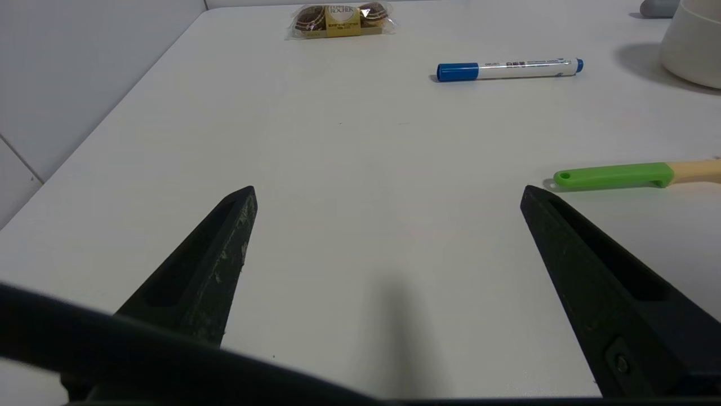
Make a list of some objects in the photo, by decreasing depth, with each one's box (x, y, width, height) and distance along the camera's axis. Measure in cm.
packaged cookie: [287, 2, 109, 37]; 44.7 cm
blue marker pen: [437, 58, 147, 24]; 35.3 cm
green handled utensil: [554, 160, 167, 29]; 23.7 cm

